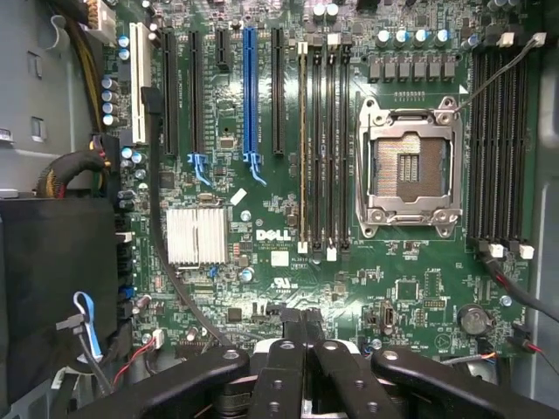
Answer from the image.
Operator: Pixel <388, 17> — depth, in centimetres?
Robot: It's about 24.9 centimetres away.
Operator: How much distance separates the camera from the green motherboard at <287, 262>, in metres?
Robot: It's 0.267 metres away.
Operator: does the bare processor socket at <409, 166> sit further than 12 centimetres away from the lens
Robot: yes
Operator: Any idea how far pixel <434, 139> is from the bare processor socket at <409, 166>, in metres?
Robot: Around 0.026 metres.
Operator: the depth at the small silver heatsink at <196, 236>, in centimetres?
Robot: That's 26.2 centimetres.
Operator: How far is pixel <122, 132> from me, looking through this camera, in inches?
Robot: Approximately 10.4 inches.
